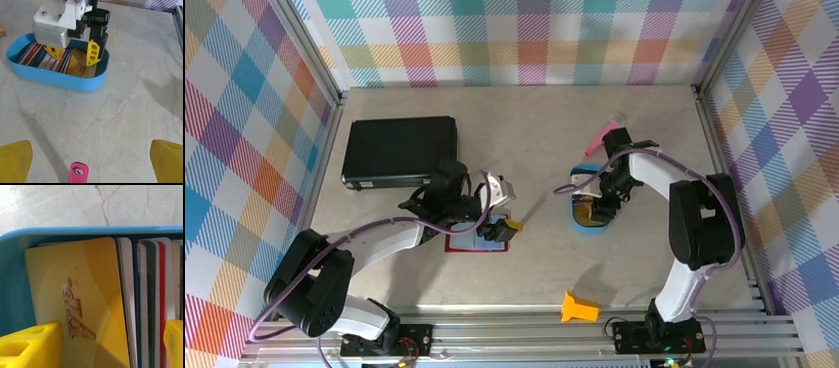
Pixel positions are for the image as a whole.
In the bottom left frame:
To aim directly at the gold card at 80,294, the end effector must shift, in its own camera frame, up.
In the gripper's frame, the credit cards at 159,289's up/down displacement from the approach line is 21 mm up.
The gripper's remaining advance to be level with the gold card at 80,294 is 8 mm.
Along the gripper's pointing direction, the credit cards at 159,289 lie ahead of the fingertips by 7 mm.
